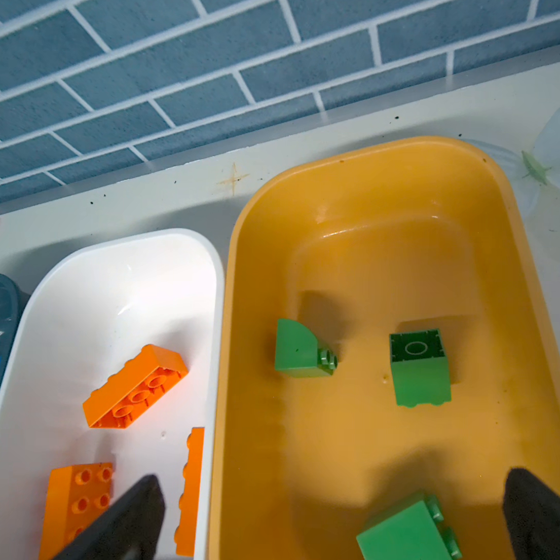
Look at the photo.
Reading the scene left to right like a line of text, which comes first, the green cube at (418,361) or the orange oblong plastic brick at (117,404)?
The orange oblong plastic brick.
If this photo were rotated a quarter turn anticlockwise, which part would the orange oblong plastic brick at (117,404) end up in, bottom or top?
Bottom.
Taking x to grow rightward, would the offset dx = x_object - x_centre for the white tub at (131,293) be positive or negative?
Negative.
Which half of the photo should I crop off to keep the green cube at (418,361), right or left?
Left.
